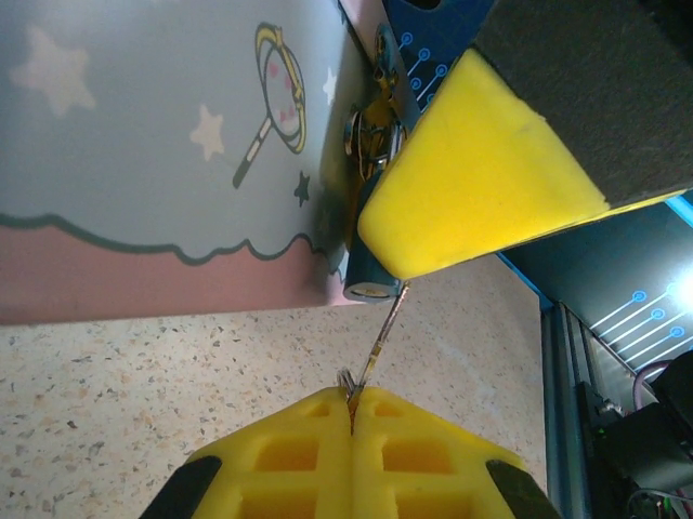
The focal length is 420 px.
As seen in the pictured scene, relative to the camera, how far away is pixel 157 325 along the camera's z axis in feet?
0.65

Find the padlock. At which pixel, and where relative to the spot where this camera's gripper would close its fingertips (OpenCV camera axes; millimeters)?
(368, 283), offset (3, -29, -8)

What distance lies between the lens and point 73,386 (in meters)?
0.16

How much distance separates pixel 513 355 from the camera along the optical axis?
0.42 meters

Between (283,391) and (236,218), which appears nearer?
(236,218)

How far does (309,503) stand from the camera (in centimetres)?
5.7

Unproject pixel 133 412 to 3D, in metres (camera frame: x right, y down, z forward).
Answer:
(-0.083, 0.060, 0.164)

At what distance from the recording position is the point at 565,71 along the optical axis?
0.07 metres

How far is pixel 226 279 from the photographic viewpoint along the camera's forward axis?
63mm

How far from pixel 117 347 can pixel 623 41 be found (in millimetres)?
194

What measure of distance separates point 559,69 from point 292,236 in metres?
0.05

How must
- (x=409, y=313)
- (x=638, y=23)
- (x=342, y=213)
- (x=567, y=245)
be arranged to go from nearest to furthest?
(x=638, y=23) < (x=342, y=213) < (x=409, y=313) < (x=567, y=245)

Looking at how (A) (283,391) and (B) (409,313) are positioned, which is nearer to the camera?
(A) (283,391)

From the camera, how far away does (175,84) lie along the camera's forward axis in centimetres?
4.8

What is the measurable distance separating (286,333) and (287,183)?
182 millimetres

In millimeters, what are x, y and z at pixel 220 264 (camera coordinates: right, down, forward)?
(-18, 1, 61)

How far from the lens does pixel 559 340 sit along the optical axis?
1.829 ft

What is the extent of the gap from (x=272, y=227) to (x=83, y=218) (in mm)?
33

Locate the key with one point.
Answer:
(390, 317)
